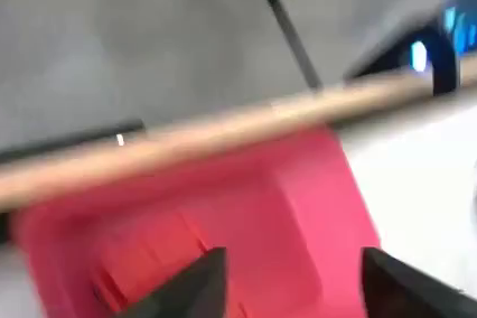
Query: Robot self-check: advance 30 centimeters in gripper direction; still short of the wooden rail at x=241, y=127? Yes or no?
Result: No.
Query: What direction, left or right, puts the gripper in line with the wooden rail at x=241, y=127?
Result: For the wooden rail at x=241, y=127, it's left.
